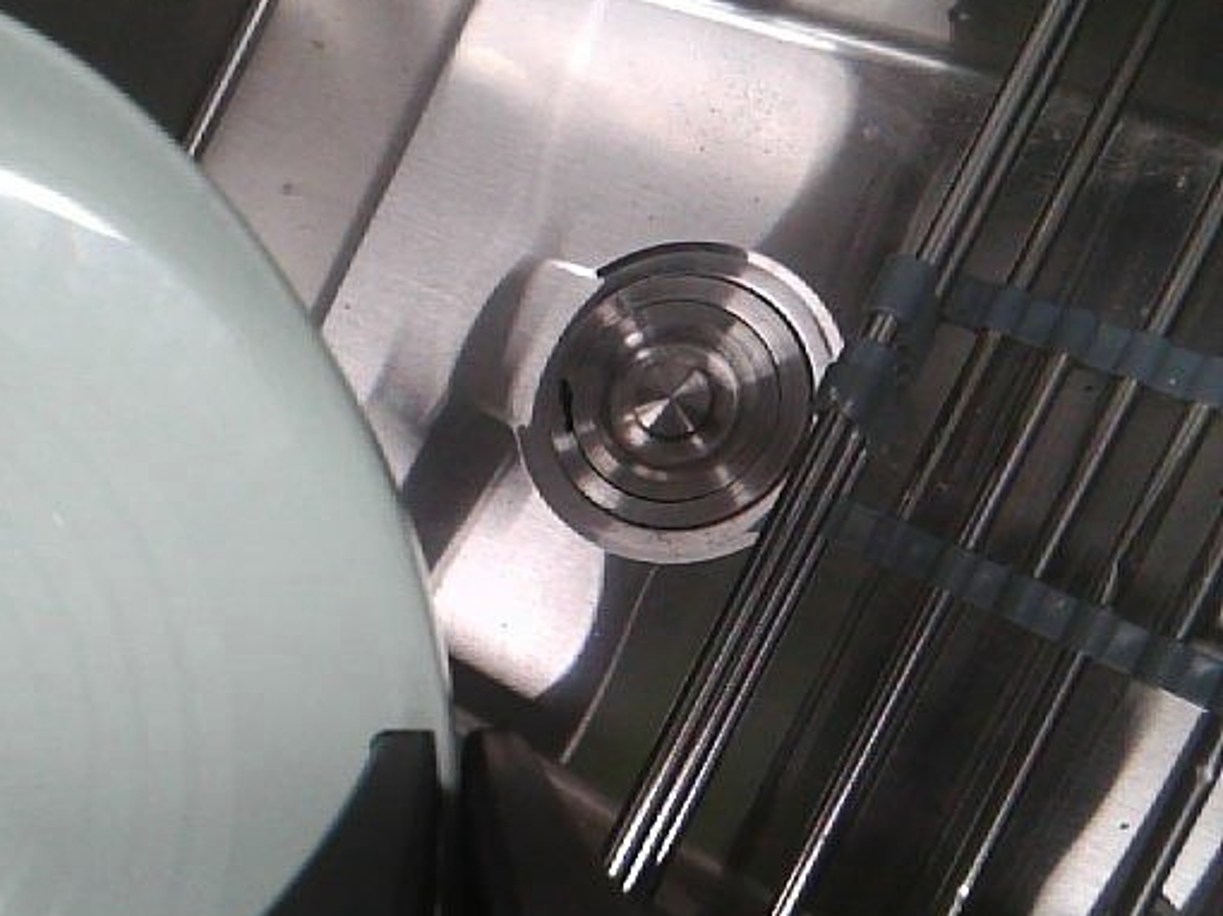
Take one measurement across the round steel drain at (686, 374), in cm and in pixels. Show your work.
Real span ≈ 13.8 cm
Opposite edges: (604, 544), (745, 253)
Apparent span = √((745 - 604)² + (544 - 253)²) = 323 px
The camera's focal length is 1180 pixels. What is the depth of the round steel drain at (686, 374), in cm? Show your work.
Distance = focal length × real span / apparent span = 1180 × 13.8 / 323 = 50.4 cm
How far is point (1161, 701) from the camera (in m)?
0.34
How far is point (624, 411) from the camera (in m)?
0.51
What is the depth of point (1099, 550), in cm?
31.3
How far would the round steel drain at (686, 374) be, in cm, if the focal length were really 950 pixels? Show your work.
Distance = focal length × real span / apparent span = 950 × 13.8 / 323 = 40.6 cm
